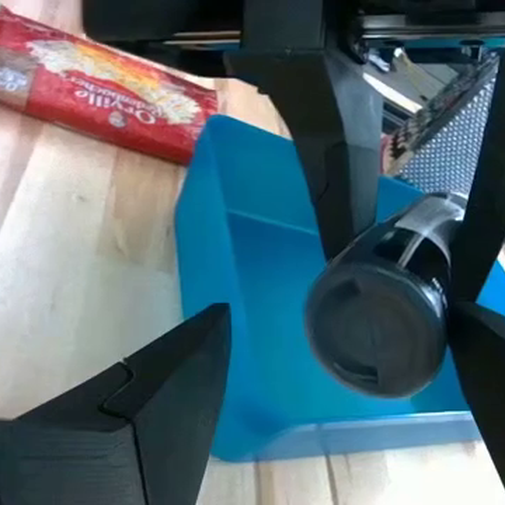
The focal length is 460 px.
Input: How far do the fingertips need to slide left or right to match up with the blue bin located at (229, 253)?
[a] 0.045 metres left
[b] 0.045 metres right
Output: [a]
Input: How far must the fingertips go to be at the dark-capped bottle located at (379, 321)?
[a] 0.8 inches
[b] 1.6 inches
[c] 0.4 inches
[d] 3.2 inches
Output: [c]
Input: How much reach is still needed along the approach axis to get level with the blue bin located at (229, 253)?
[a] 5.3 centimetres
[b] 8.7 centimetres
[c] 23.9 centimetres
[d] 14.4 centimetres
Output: [b]
